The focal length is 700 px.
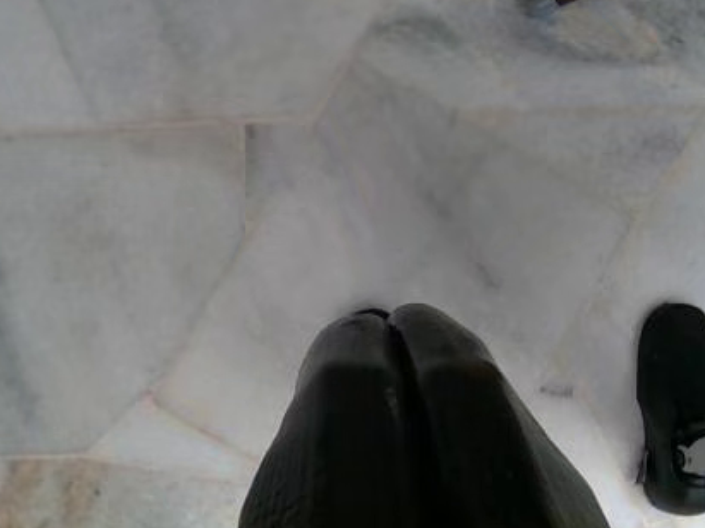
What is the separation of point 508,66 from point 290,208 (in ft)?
0.83

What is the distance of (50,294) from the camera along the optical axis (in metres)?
0.68

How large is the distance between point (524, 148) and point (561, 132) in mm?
39

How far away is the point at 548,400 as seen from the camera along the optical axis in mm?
671

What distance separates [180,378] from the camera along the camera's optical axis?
26.66 inches

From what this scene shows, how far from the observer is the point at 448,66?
0.69 m

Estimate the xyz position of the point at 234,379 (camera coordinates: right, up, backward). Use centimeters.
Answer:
(-11.5, -11.3, -67.7)

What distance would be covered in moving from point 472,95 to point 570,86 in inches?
3.73

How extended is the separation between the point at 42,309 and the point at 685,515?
64.4 centimetres

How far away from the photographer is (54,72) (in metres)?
0.69

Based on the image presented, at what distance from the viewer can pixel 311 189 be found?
0.69 m

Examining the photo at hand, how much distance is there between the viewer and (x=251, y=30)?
2.284 feet

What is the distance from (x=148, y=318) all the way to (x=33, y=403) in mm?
141

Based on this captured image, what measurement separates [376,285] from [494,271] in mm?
114

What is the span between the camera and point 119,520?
670 millimetres

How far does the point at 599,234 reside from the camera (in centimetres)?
68.3

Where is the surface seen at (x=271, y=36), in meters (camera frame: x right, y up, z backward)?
(-0.079, 0.222, -0.696)

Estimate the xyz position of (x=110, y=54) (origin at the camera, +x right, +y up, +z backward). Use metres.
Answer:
(-0.239, 0.207, -0.695)
